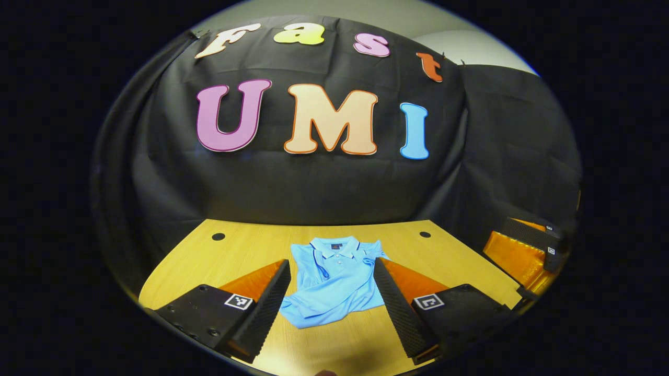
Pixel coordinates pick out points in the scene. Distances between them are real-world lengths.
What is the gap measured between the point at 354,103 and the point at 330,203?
1.490ft

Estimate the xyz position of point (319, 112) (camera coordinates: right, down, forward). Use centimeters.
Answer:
(-5.1, -31.4, 53.3)

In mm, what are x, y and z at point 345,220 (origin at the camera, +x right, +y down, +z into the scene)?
(47, 143, 700)

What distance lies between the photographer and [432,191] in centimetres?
74.9

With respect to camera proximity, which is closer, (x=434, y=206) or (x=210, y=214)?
(x=210, y=214)

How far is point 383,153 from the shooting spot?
0.62 meters

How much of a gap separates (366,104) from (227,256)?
2.518 feet

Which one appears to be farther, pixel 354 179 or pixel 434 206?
pixel 434 206

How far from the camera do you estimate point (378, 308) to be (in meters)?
0.27

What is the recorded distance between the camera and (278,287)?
9.8 cm

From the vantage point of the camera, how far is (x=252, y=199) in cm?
58.8

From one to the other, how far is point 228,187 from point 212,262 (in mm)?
325

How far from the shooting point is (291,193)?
1.998ft

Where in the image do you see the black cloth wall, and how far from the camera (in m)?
[314,188], 0.619 m

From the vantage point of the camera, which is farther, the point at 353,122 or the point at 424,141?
the point at 424,141

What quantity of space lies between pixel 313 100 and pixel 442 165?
0.69 metres

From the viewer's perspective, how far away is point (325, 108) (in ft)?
1.75

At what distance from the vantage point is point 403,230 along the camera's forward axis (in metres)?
0.65
